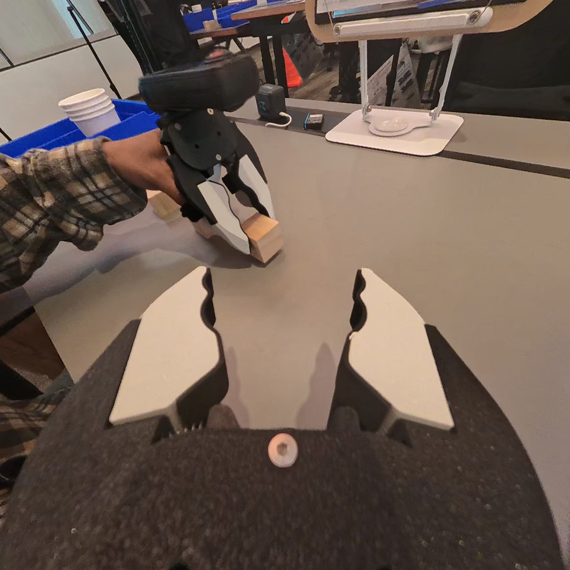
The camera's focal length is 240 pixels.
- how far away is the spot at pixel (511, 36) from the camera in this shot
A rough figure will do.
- Roughly 29 inches from the viewpoint.
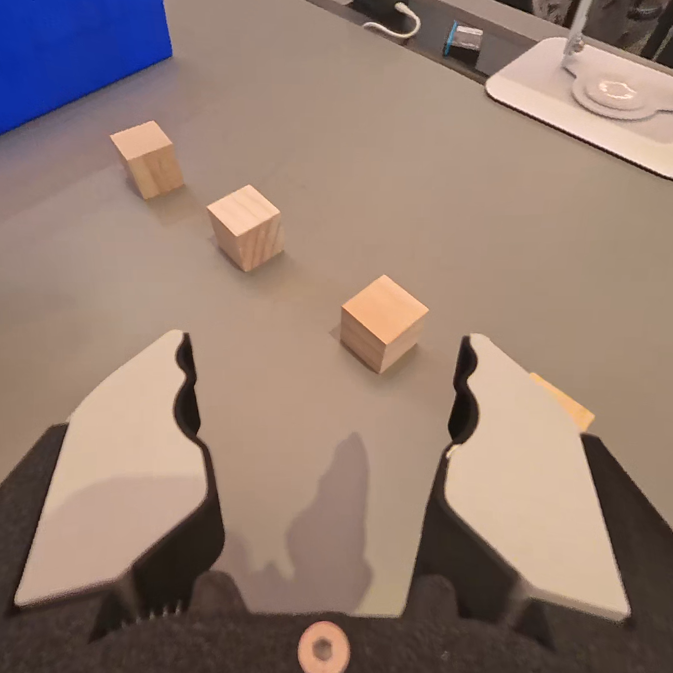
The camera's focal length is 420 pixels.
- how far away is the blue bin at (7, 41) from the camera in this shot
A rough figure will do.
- Roughly 15 inches from the viewpoint.
